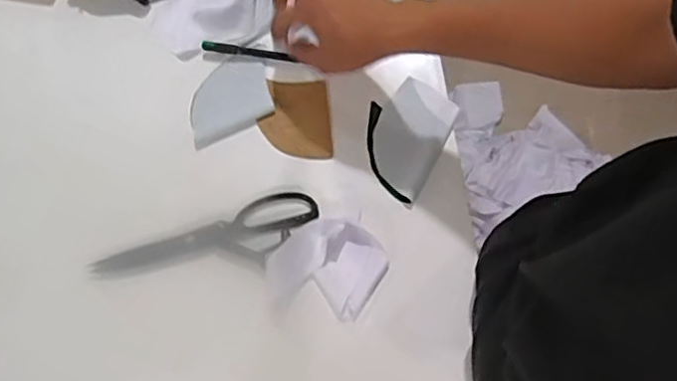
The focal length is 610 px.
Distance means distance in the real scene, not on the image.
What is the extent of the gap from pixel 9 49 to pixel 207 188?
28.8 cm

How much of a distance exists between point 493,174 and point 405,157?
820 millimetres

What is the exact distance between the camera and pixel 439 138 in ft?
2.059

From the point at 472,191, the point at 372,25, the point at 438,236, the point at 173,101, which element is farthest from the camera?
the point at 472,191

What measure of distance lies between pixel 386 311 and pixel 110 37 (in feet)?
1.416

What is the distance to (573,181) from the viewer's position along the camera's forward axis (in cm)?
139.6

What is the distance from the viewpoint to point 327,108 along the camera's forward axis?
2.150ft

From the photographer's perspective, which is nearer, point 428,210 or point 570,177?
point 428,210

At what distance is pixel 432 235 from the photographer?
0.595 m

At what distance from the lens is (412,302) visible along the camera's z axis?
0.578 metres

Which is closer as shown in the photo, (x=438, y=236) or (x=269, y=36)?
(x=438, y=236)

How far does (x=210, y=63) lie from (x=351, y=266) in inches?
10.77

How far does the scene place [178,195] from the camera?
2.063ft

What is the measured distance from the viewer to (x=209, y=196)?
624 millimetres

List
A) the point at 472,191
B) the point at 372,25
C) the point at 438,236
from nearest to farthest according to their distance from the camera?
the point at 372,25 < the point at 438,236 < the point at 472,191

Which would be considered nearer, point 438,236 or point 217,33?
point 438,236

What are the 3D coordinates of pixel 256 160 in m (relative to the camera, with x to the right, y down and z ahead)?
(-0.084, -0.030, 0.635)

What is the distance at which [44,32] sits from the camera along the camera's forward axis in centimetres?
70.9

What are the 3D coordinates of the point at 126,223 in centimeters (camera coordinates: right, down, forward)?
(-21.2, 3.4, 62.4)

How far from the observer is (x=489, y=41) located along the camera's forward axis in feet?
1.605

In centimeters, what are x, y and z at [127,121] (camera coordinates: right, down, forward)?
(-22.3, -7.2, 66.7)

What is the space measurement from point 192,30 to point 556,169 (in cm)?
101.5

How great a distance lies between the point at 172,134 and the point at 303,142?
141 mm
